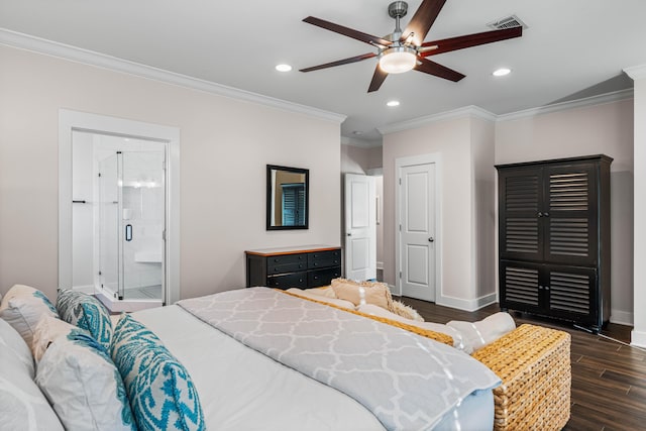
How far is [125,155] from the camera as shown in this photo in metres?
5.21

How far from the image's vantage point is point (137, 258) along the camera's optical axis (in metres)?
5.23

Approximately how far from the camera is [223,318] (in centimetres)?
201

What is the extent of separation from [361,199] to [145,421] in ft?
19.0

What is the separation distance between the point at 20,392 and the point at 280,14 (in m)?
2.47

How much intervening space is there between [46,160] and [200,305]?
186 centimetres

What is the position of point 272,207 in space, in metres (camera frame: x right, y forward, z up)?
(-0.60, 4.36, 0.10)

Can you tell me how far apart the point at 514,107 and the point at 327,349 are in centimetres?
446

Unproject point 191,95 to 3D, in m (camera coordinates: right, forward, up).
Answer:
(-1.34, 3.72, 1.22)

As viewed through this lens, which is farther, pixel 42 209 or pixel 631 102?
pixel 631 102

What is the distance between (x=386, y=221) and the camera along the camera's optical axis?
228 inches

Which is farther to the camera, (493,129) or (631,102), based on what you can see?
(493,129)

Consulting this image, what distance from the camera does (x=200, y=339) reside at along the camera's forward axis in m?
1.76

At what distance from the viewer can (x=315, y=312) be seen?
2.03m

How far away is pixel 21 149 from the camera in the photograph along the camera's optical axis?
9.24ft

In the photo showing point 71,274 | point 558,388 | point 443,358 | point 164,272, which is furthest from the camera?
point 164,272

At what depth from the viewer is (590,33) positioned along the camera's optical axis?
2.76 m

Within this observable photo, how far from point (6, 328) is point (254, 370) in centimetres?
85

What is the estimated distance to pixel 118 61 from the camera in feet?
10.5

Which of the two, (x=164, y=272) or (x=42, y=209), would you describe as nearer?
(x=42, y=209)

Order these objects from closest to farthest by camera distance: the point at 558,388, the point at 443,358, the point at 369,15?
the point at 443,358, the point at 558,388, the point at 369,15

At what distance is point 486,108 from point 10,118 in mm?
4927

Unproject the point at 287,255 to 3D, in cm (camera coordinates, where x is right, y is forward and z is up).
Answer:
(-39, 398, -44)
